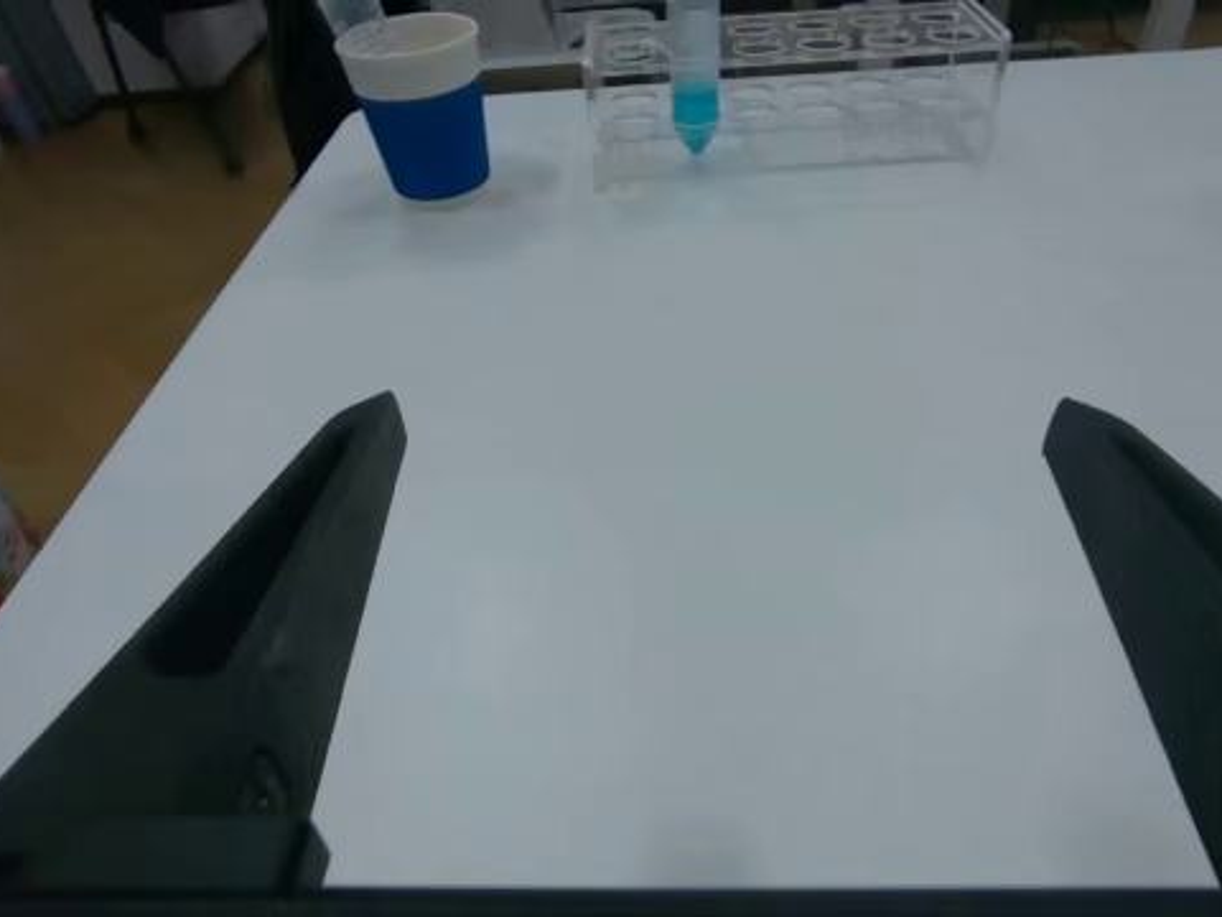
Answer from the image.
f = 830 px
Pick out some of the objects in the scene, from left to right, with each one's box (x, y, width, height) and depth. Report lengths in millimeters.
blue and white cup: [336, 13, 153, 193], 428 mm
tube with blue liquid: [667, 0, 53, 155], 451 mm

